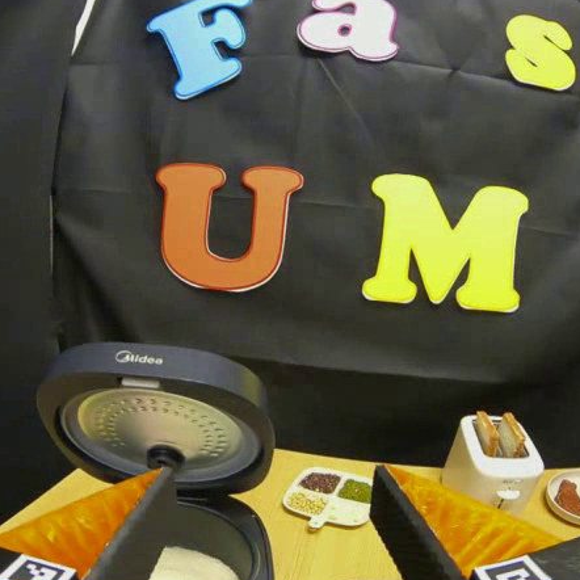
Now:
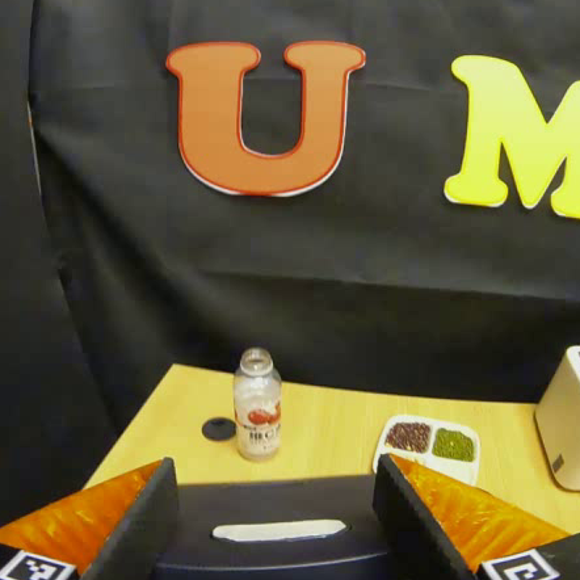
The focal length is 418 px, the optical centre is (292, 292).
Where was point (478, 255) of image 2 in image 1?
[392, 343]
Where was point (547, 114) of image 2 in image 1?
[453, 221]
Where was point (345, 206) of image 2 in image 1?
[283, 301]
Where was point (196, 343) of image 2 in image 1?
hidden
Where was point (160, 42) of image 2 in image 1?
[154, 157]
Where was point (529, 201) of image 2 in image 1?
[436, 297]
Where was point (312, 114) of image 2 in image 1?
[260, 228]
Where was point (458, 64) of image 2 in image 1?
[378, 183]
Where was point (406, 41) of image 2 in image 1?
[336, 164]
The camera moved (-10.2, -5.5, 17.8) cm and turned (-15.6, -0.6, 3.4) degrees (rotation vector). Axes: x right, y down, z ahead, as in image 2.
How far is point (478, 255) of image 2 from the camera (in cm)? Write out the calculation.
In image 1: (392, 343)
Lens distortion: too large to triangulate
Depth by eye ≈ 66.3 cm
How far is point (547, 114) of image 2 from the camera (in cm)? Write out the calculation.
In image 1: (453, 221)
Lens distortion: too large to triangulate
Depth by eye ≈ 55.8 cm
